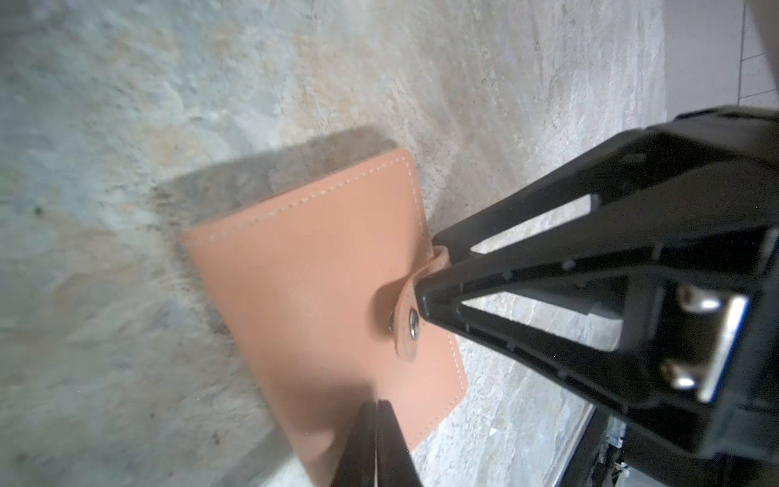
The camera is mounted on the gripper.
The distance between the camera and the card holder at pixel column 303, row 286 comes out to 8.6 centimeters.
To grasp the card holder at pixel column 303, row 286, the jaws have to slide left.
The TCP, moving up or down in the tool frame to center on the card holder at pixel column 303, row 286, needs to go 4.1 centimeters up.
